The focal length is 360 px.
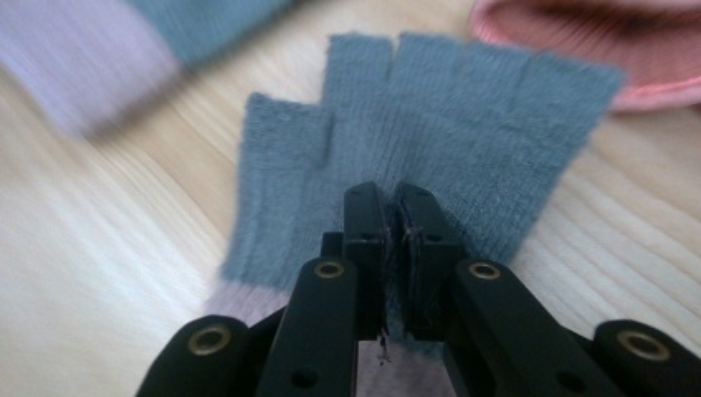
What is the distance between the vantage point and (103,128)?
144 mm

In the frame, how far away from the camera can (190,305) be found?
123mm

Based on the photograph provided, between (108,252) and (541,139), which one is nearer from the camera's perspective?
(541,139)

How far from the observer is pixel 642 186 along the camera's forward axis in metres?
0.135

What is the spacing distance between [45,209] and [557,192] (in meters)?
0.193

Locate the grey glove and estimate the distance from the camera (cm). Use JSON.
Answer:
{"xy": [430, 131], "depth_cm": 9.5}

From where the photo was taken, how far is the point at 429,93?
9.6 cm

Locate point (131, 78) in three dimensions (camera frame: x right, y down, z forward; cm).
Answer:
(-8.8, -4.8, 14.4)

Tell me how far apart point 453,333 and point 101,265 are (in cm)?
12.3

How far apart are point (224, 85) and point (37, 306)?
0.105 meters

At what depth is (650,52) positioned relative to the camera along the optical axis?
0.123m

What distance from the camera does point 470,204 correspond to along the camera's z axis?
9.5 centimetres

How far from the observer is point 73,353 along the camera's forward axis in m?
0.119

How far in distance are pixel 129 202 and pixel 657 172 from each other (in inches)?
7.91

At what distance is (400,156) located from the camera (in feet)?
0.321

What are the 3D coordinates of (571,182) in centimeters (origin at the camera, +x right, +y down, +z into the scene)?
(8.4, -0.6, 13.6)

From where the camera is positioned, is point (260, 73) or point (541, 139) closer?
point (541, 139)

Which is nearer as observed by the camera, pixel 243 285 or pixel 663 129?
pixel 243 285
